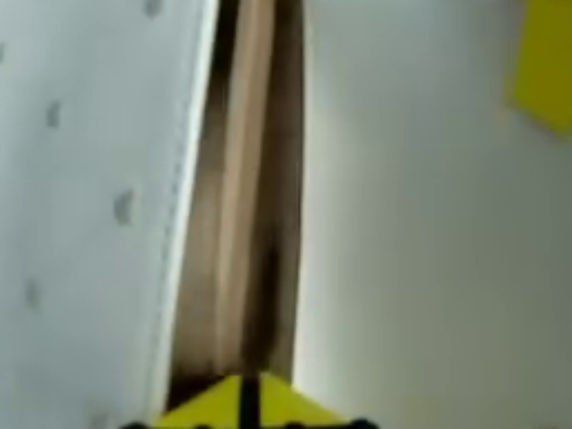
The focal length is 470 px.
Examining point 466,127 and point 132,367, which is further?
point 466,127

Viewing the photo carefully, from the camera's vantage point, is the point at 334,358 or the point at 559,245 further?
the point at 334,358

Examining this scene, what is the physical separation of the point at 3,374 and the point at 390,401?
0.125 m

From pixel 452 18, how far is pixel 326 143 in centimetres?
6.1

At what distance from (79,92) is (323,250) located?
9.4 cm

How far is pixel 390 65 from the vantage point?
150 mm

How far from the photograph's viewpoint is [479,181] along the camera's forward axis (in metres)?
0.133

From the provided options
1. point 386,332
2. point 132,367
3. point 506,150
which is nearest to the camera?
point 132,367

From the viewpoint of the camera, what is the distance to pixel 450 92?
0.451 ft

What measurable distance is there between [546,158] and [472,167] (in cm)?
2.3

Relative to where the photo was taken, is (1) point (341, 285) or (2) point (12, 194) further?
(1) point (341, 285)

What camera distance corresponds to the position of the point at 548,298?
0.388 ft

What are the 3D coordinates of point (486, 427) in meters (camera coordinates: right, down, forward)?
(0.062, 0.065, 0.126)

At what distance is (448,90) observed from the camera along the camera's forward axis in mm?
138

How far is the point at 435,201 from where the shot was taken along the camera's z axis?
0.142 metres

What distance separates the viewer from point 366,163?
155 mm

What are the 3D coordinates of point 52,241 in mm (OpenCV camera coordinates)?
(-64, 8, 119)

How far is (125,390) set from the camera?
0.107m

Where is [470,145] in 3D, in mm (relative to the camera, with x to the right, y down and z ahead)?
(56, -20, 134)

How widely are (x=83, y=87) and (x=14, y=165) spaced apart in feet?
0.110

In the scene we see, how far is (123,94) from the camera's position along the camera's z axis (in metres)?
0.119

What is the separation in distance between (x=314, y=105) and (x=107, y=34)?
7.5 centimetres

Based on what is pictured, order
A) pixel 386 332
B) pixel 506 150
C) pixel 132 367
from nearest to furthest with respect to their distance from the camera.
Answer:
pixel 132 367 < pixel 506 150 < pixel 386 332
